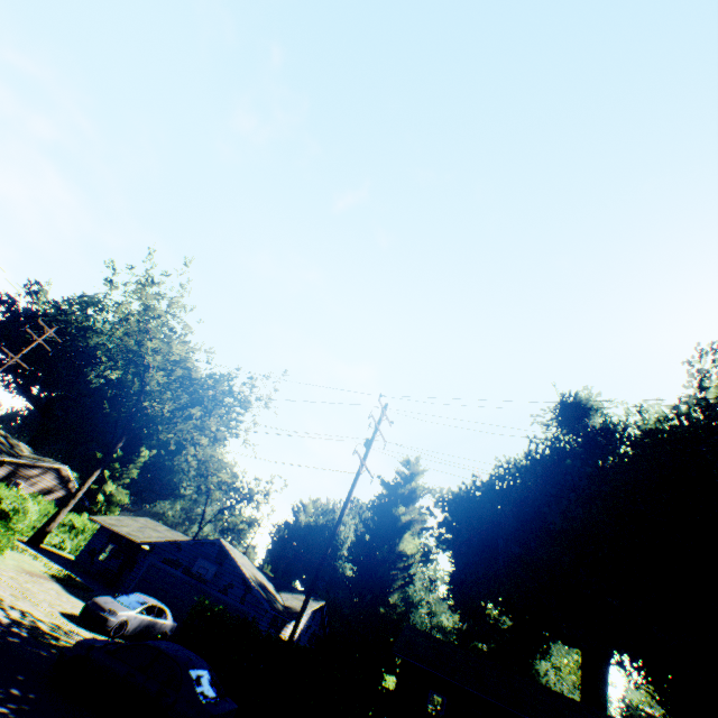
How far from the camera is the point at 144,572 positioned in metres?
24.8

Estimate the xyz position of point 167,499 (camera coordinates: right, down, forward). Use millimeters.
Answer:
(-41193, 30321, 77312)

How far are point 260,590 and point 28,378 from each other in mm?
58856

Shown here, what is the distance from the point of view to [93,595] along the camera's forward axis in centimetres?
2262

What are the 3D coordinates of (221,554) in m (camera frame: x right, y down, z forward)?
(-9.50, 13.53, 24.81)

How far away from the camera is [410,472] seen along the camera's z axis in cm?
4494

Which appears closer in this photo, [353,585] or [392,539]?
[353,585]

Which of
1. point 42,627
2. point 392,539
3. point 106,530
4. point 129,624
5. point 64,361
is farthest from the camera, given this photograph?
point 64,361

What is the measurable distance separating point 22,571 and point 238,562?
1121 cm

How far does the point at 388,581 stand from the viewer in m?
37.6

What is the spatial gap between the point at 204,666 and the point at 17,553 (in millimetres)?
22988

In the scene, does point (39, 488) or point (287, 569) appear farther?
point (287, 569)

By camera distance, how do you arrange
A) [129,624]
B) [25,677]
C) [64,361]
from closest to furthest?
[25,677]
[129,624]
[64,361]

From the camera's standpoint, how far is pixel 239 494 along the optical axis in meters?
55.2

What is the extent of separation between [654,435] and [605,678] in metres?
18.6

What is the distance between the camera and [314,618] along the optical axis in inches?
1216

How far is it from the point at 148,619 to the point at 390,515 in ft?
89.0

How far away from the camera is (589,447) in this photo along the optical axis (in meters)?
30.0

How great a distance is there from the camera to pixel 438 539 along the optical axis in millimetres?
35969

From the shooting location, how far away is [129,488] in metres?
68.4

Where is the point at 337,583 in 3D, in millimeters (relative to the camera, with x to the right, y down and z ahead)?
(-3233, 33247, 53062)

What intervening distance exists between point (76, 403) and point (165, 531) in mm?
33991
